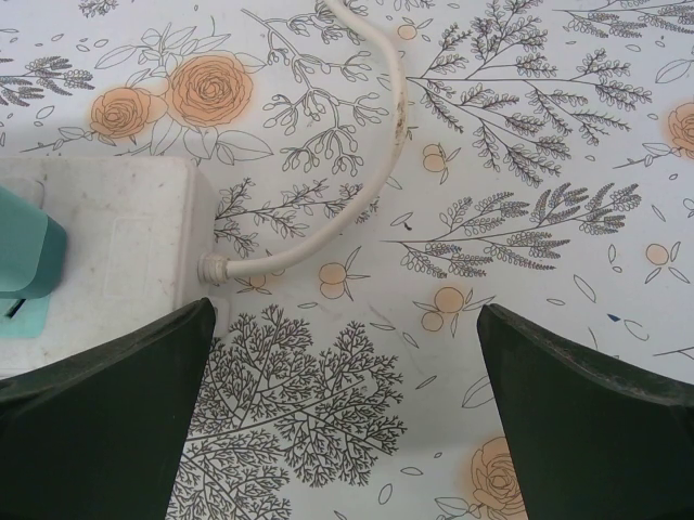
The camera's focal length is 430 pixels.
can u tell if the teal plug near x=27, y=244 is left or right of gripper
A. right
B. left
B
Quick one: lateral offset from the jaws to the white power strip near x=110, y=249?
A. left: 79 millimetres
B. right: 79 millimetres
A
